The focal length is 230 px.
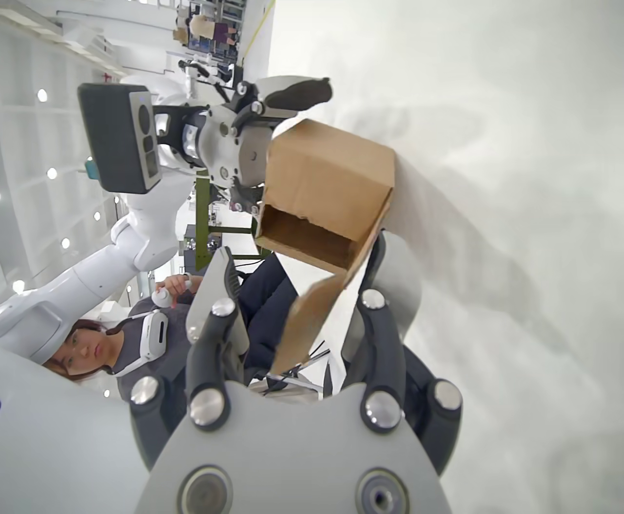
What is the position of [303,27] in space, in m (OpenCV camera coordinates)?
(-0.006, -0.349, 0.350)

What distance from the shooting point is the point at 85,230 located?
5.014 m

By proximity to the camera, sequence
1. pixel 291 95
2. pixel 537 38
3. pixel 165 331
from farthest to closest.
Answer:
pixel 165 331 → pixel 291 95 → pixel 537 38

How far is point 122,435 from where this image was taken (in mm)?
294

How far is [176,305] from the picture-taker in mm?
842

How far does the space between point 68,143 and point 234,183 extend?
675.8 centimetres

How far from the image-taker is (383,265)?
0.307 feet

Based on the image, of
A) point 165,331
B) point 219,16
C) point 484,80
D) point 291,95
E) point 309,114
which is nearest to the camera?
point 484,80

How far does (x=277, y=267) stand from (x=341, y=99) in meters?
0.632

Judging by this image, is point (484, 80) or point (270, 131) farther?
point (270, 131)

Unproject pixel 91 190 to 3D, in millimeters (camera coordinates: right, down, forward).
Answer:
(-5119, -1301, 5176)

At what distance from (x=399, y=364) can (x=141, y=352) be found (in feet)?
3.015

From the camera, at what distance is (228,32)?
377.4cm

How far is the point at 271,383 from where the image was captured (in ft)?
2.819

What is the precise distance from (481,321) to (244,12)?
18.075ft

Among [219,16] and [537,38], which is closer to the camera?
[537,38]

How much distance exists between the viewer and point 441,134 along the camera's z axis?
0.494 ft

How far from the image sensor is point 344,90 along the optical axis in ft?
0.837

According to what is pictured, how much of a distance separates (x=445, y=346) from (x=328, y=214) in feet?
0.385

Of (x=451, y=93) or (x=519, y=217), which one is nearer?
(x=519, y=217)

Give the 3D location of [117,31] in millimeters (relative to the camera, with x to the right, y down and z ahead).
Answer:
(-3551, -3996, 3844)

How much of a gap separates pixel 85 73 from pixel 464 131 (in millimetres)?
7585

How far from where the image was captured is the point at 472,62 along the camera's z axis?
12.8 cm
